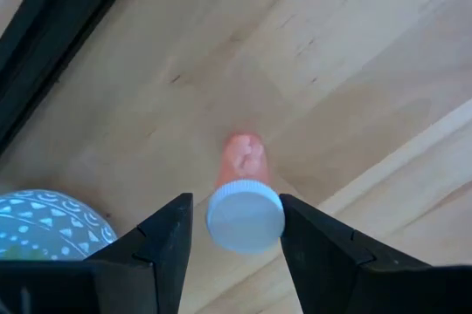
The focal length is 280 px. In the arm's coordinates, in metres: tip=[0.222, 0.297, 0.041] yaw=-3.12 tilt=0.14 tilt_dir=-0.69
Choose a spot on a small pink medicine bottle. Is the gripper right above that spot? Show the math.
Small pink medicine bottle: pixel (243, 163)
Where the gripper would land: (236, 209)
Error right in the image ≈ 0.003 m
Error up in the image ≈ 0.012 m
Image right, in the arm's axes = (cos(yaw), sin(yaw)) = (cos(-3.12), sin(-3.12)) = (-1.000, -0.022)
Image up, in the arm's axes = (-sin(yaw), cos(yaw)) = (0.022, -1.000)
Move = error right * image right + error up * image up = 0.003 * (-1.000, -0.022) + 0.012 * (0.022, -1.000) = (-0.003, -0.012) m
Target = tip + move = (0.222, 0.297) + (-0.003, -0.012) = (0.219, 0.285) m
Length of the move = sqrt((-0.003)^2 + (-0.012)^2) = 0.012 m
Lined up (within 0.02 m)? 0.012 < 0.02, so yes
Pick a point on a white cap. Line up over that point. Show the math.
White cap: pixel (245, 216)
Where the gripper would land: (236, 209)
Error right in the image ≈ 0.003 m
Error up in the image ≈ 0.005 m (measured parallel to the ground, though from here the point appears below the landing spot)
Image right, in the arm's axes = (cos(yaw), sin(yaw)) = (cos(-3.12), sin(-3.12)) = (-1.000, -0.022)
Image up, in the arm's axes = (-sin(yaw), cos(yaw)) = (0.022, -1.000)
Move = error right * image right + error up * image up = 0.003 * (-1.000, -0.022) + 0.005 * (0.022, -1.000) = (-0.003, -0.005) m
Target = tip + move = (0.222, 0.297) + (-0.003, -0.005) = (0.219, 0.292) m
Length of the move = sqrt((-0.003)^2 + (-0.005)^2) = 0.006 m
Already lined up (within 0.02 m)? 0.006 < 0.02, so yes
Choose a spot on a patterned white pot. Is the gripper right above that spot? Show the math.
Patterned white pot: pixel (43, 221)
Where the gripper would land: (236, 209)
Error right in the image ≈ -0.085 m
Error up in the image ≈ -0.011 m
Image right, in the arm's axes = (cos(yaw), sin(yaw)) = (cos(-3.12), sin(-3.12)) = (-1.000, -0.022)
Image up, in the arm's axes = (-sin(yaw), cos(yaw)) = (0.022, -1.000)
Move = error right * image right + error up * image up = -0.085 * (-1.000, -0.022) + (-0.011) * (0.022, -1.000) = (0.085, 0.013) m
Target = tip + move = (0.222, 0.297) + (0.085, 0.013) = (0.307, 0.310) m
Length of the move = sqrt(0.085^2 + 0.013^2) = 0.086 m
Lined up (within 0.02 m)? 0.086 >= 0.02, so no
